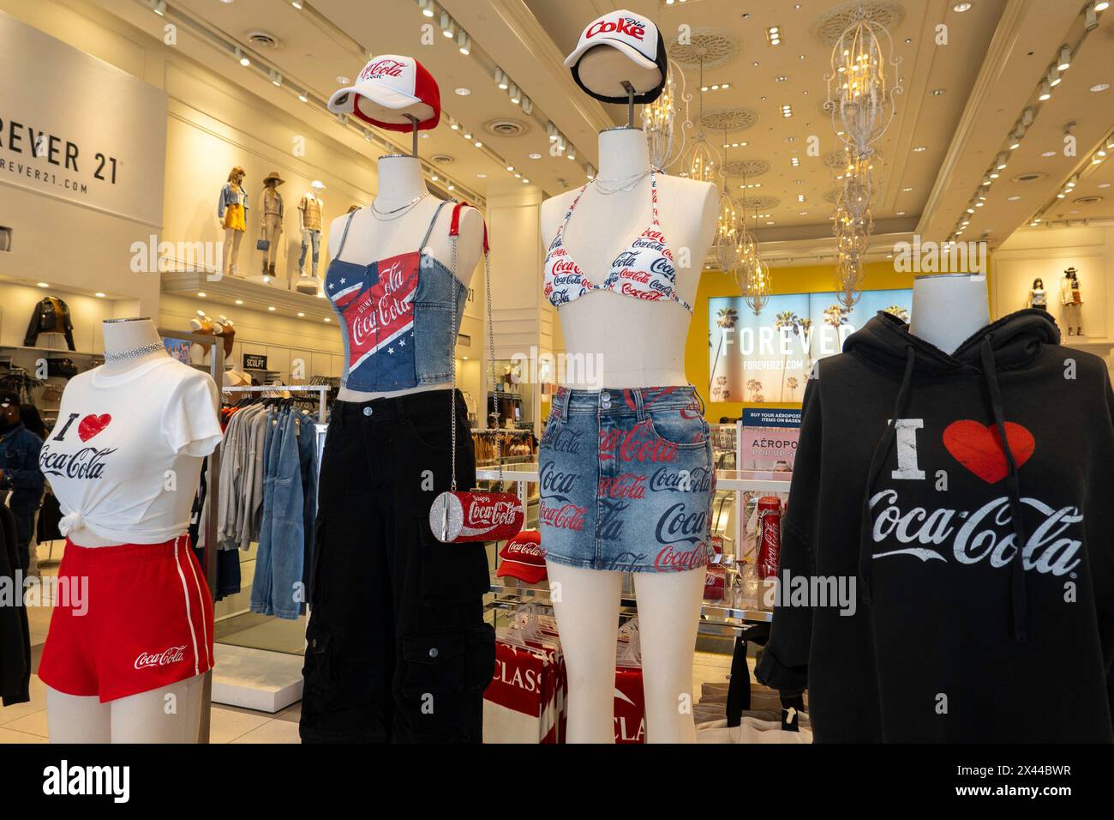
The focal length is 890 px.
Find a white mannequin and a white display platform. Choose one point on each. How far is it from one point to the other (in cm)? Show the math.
White mannequin: pixel (631, 362), depth ≈ 175.2 cm
White display platform: pixel (256, 678), depth ≈ 338.6 cm
Gap in the image plane ≈ 171.1 cm
Depth gap = 338.6 - 175.2 = 163.4 cm
Total distance = √(gap in the image plane² + depth gap²) = √(171.1² + 163.4²) = 236.6 cm
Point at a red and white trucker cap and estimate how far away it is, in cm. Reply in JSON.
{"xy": [391, 95], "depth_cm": 198.4}
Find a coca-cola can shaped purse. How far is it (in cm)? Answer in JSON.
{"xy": [476, 516], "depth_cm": 179.6}
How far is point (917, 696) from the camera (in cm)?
130.6
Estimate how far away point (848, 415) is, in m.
1.391
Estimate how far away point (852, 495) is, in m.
1.367
